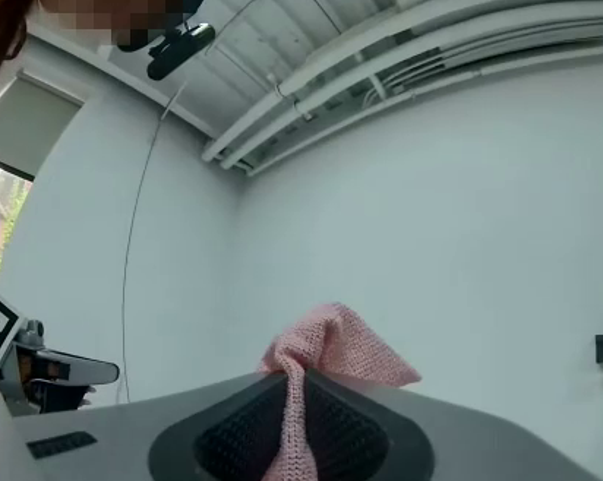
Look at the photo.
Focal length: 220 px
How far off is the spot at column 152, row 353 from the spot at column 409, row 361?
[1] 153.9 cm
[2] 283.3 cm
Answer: 1
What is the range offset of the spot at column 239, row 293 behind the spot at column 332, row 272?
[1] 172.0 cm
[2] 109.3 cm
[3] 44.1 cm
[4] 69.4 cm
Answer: 3
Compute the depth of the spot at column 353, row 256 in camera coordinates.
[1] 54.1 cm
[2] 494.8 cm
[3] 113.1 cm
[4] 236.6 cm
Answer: 3
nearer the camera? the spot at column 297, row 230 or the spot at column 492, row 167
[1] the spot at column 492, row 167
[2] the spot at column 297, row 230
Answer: 1
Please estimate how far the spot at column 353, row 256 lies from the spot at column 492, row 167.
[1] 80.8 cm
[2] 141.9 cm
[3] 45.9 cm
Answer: 1
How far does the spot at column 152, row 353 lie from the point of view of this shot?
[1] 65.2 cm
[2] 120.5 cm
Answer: 2
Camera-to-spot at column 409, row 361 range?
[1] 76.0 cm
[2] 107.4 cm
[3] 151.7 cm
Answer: 1
